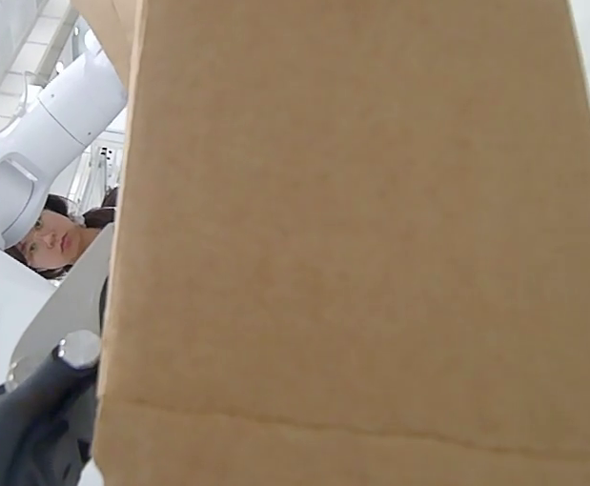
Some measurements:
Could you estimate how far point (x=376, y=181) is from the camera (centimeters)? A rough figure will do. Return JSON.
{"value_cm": 7}
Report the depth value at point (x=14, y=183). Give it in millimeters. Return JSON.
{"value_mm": 498}
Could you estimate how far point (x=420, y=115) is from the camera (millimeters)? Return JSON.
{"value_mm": 71}
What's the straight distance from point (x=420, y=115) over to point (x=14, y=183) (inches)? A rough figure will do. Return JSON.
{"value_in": 22}
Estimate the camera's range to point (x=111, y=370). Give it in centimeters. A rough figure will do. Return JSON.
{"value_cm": 5}
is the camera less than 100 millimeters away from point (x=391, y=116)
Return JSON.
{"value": true}
